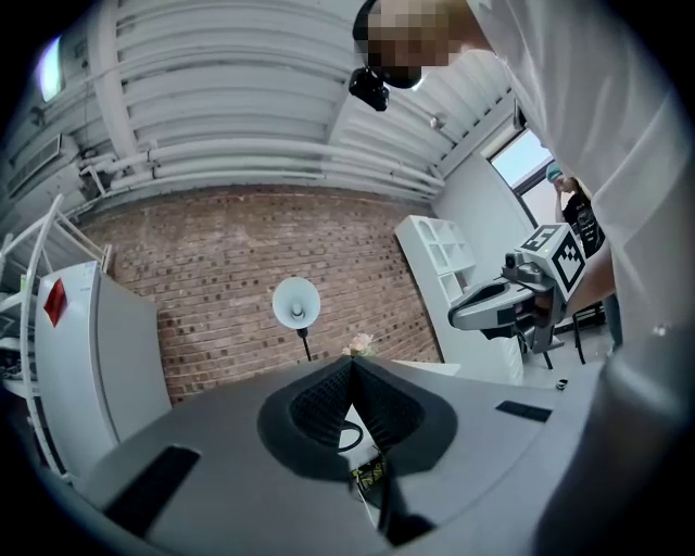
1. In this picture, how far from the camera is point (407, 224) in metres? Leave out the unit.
1.58
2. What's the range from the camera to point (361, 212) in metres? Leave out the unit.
1.74
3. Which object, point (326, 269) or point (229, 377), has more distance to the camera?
point (326, 269)
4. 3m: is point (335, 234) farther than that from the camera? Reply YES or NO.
NO
